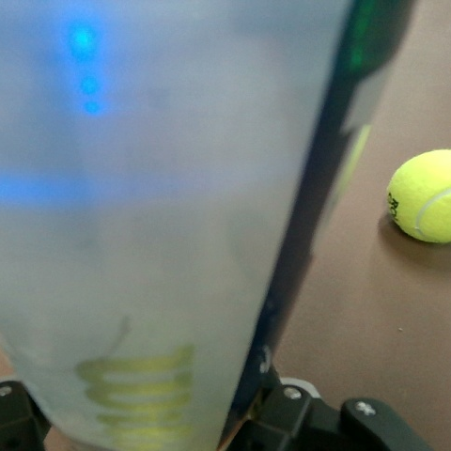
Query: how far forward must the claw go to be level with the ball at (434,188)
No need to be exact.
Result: Close to 4 in.
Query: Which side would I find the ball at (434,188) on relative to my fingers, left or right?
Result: From what I can see, right.
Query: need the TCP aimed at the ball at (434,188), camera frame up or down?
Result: Shift up.
